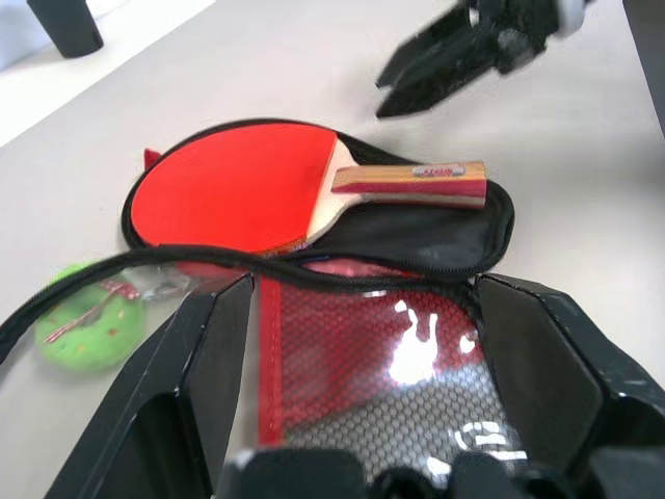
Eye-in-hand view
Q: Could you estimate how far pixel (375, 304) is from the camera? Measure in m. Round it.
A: Maybe 0.21 m.
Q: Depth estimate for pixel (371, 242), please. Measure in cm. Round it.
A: Roughly 24 cm.
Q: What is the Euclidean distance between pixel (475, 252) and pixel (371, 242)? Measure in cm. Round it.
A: My estimate is 6 cm.
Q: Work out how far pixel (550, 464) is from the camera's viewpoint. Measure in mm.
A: 72 mm or so.
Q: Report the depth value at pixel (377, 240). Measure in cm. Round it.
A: Estimated at 24 cm.
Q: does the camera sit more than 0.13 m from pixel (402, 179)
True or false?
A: True.
